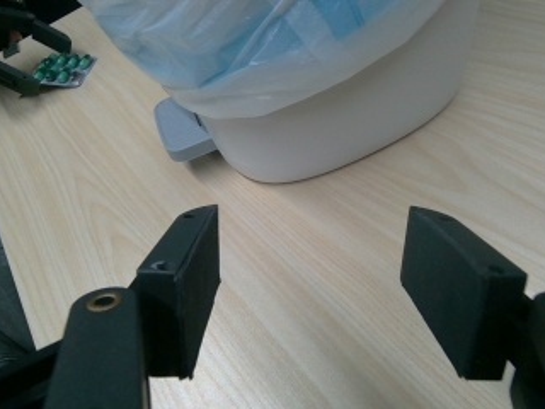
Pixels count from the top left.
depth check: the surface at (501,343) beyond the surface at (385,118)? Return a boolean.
false
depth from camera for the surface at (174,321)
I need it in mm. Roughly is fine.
about 72 millimetres
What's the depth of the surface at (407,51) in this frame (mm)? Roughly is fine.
about 187 millimetres
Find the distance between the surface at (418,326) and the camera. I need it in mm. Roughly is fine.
about 170 millimetres
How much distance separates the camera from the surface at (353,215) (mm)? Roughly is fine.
about 215 millimetres
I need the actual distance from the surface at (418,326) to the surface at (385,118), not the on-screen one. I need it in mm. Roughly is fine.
about 116 millimetres
